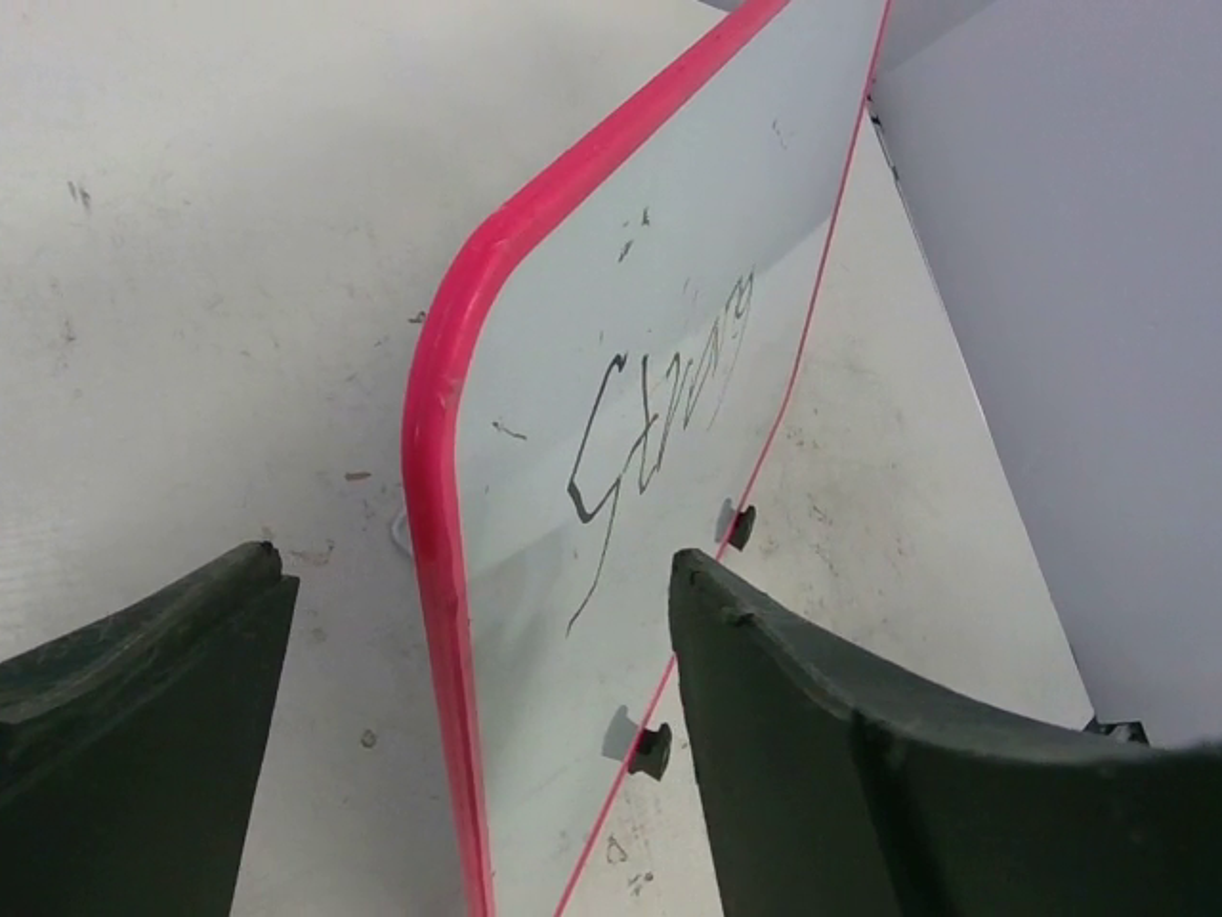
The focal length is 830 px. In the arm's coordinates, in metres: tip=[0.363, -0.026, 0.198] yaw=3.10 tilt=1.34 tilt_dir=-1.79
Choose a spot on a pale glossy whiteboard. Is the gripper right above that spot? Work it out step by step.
Pale glossy whiteboard: pixel (610, 344)
Going straight down, the gripper lands at: (473, 563)
Error right in the picture ≈ 0.013 m
Error up in the picture ≈ 0.039 m
Picture right, in the arm's axes = (cos(yaw), sin(yaw)) = (cos(3.10), sin(3.10)) = (-0.999, 0.042)
Picture up, in the arm's axes = (-sin(yaw), cos(yaw)) = (-0.042, -0.999)
Move = error right · picture right + error up · picture up = 0.013 · (-0.999, 0.042) + 0.039 · (-0.042, -0.999) = (-0.015, -0.038) m
Target = tip + move = (0.363, -0.026) + (-0.015, -0.038) = (0.348, -0.064) m
Distance to move = √((-0.015)² + (-0.038)²) = 0.041 m
Lined up (within 0.02 m)? 0.041 ≥ 0.02, so no
